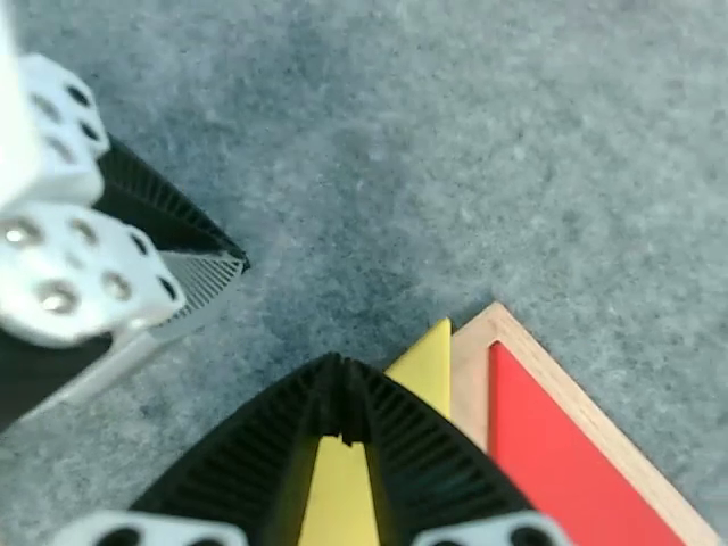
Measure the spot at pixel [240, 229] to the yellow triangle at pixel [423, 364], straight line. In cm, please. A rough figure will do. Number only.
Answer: 8
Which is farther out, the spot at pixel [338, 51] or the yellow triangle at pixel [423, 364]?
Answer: spot at pixel [338, 51]
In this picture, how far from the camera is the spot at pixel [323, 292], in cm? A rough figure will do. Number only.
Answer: 18
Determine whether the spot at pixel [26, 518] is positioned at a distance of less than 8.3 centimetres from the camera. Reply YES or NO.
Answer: NO
